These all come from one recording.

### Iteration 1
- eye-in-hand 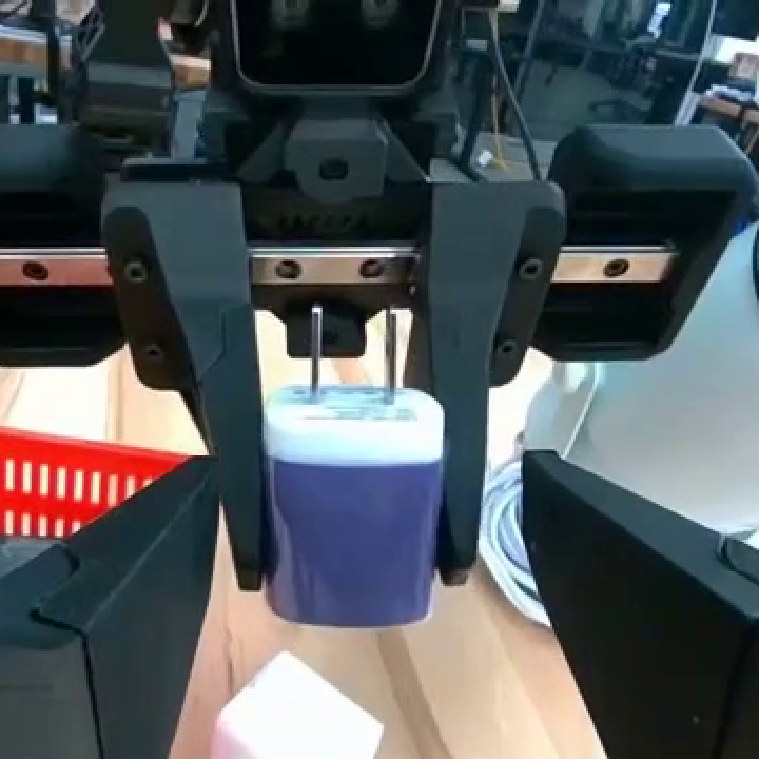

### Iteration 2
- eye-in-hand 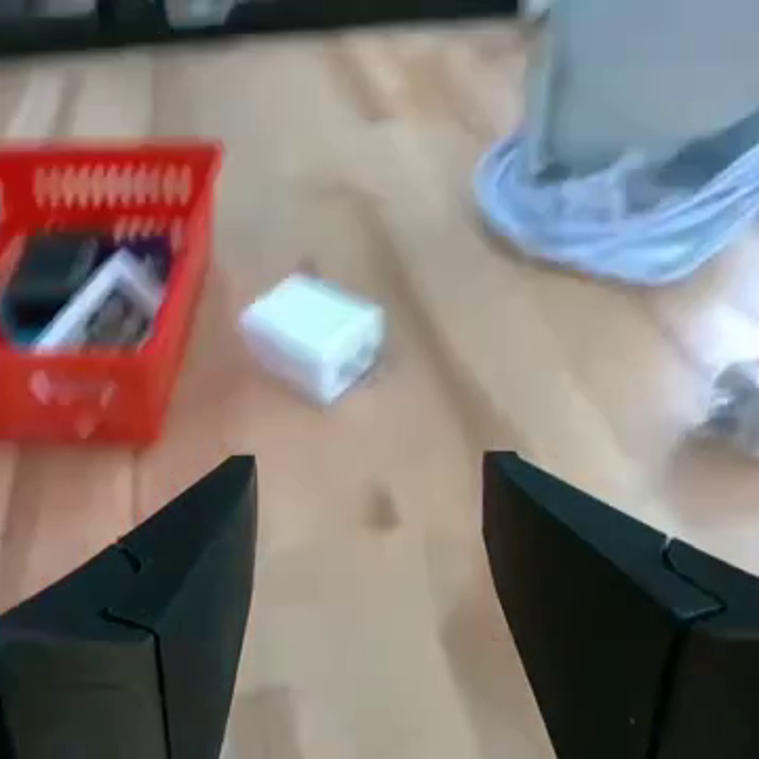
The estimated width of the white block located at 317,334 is 2 inches.
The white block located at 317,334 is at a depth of 10 inches.
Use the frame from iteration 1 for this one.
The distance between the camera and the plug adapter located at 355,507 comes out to 4 inches.
